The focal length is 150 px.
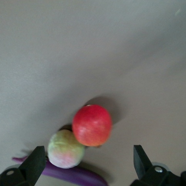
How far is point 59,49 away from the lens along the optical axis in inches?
11.20

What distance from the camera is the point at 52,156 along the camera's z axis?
312 millimetres

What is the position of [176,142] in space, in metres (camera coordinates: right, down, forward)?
(0.196, 0.117, 0.340)

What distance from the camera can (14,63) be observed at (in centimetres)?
30.3

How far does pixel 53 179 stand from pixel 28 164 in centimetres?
33.6

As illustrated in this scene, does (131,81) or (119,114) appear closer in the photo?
(131,81)

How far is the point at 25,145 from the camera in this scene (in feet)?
1.242

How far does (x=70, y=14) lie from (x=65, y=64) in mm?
89

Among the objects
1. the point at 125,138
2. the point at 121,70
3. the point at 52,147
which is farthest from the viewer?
the point at 125,138

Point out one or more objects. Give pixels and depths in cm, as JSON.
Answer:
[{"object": "pomegranate", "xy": [91, 124], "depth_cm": 26.9}]

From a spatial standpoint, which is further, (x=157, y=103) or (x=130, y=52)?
(x=157, y=103)

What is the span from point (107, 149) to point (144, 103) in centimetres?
14.8

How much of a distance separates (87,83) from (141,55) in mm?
117

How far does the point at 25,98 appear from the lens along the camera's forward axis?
0.330 m

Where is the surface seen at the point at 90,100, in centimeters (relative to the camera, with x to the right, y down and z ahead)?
(-0.4, 1.5, 31.8)

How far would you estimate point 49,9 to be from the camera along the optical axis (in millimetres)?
261

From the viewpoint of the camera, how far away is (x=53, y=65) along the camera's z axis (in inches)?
11.69

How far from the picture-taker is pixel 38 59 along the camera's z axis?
11.65 inches
